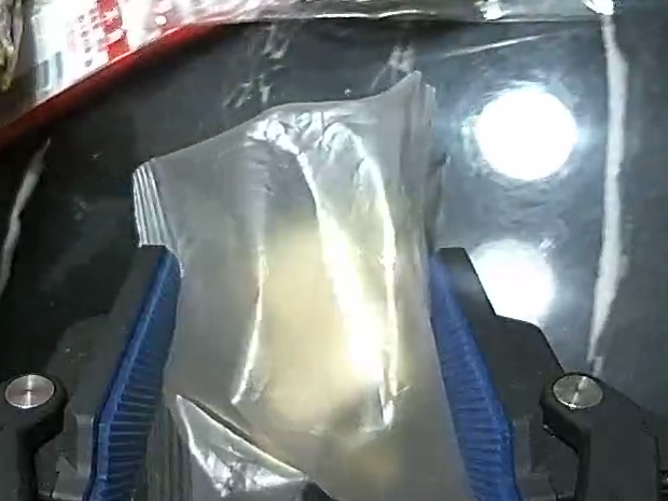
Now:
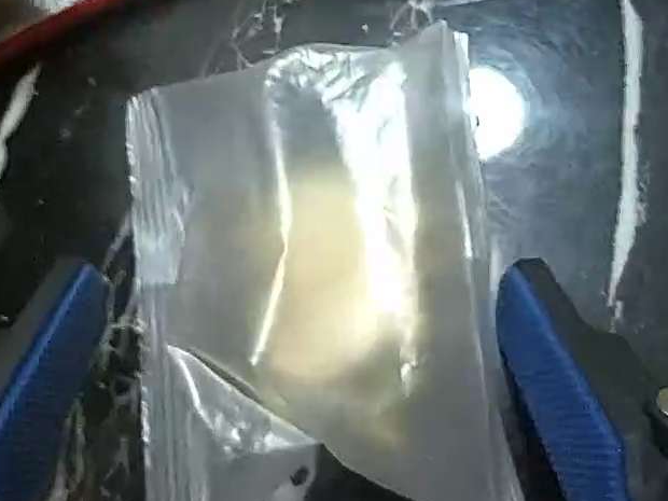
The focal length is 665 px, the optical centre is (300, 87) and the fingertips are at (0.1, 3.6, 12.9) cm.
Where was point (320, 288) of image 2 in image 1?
[301, 332]
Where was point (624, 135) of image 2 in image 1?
[607, 184]
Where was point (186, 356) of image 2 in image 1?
[183, 401]
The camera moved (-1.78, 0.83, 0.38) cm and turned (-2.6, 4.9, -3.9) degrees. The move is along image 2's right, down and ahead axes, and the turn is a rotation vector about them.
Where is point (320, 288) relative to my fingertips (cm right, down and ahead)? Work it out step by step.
In image 1: (301, 332)
Lens distortion: small
Corrected for the turn = (301, 332) rotated by (2.6, -4.9, 3.9) degrees = (229, 297)
Disparity in x = 229 - 320 = -91 px
Pixels from centre = 229 - 300 = -71 px
Depth = (focal length * move right - pixels from centre * move ahead) / disparity = (665 * (-1.78) - (-71) * 0.38) / (-91) = (-1183.7 - (-26.98)) / (-91) = -1156.72 / (-91) = 12.7 cm
Right of the camera ~ 0.4 cm
Down from the camera ~ 4.0 cm
From the fingertips = (right, down, depth) - fingertips = (0.4, 4.0, 12.7) - (0.1, 3.6, 12.9) = (0.3, 0.4, -0.2) cm
Between the fingers? yes
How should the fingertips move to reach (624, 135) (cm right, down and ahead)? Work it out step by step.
In image 1: (607, 184)
Lens distortion: large, but it has little effect on this depth
Corrected for the turn = (607, 184) rotated by (2.6, -4.9, 3.9) degrees = (533, 168)
Disparity in x = 533 - 624 = -91 px
Pixels from centre = 533 - 300 = 233 px
Depth = (focal length * move right - pixels from centre * move ahead) / disparity = (665 * (-1.78) - 233 * 0.38) / (-91) = (-1183.7 - 88.54) / (-91) = -1272.24 / (-91) = 14.0 cm
Right of the camera ~ 7.5 cm
Down from the camera ~ 1.1 cm
From the fingertips = (right, down, depth) - fingertips = (7.5, 1.1, 14.0) - (0.1, 3.6, 12.9) = (7.4, -2.5, 1.1) cm
Between the fingers? no
